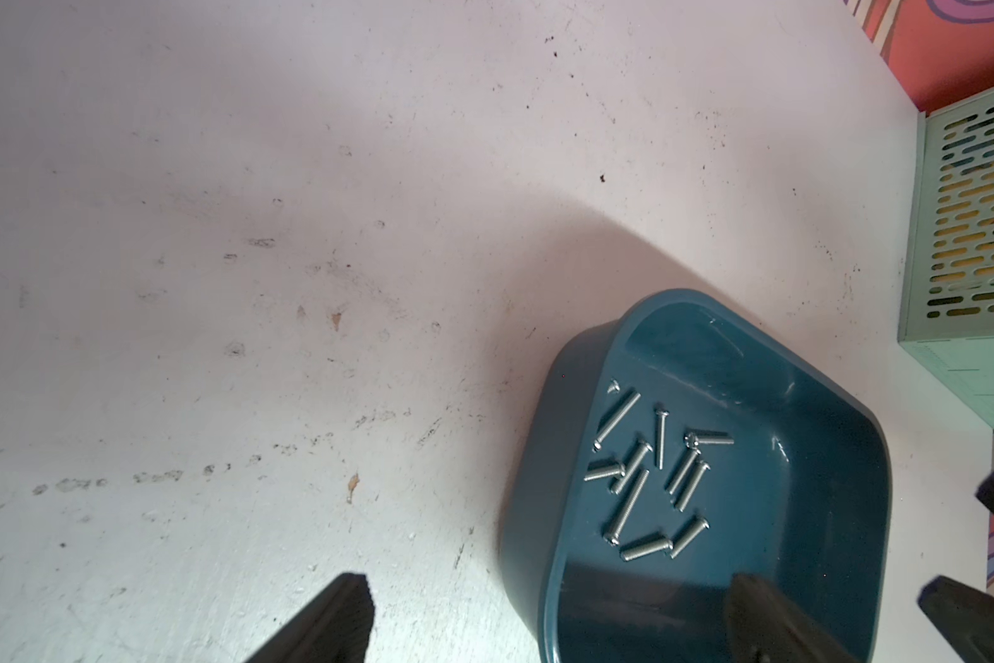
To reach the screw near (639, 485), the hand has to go right.
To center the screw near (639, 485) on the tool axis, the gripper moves 54 mm right and 82 mm down.
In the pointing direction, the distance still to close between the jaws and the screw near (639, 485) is 124 mm.
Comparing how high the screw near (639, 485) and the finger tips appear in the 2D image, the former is higher.
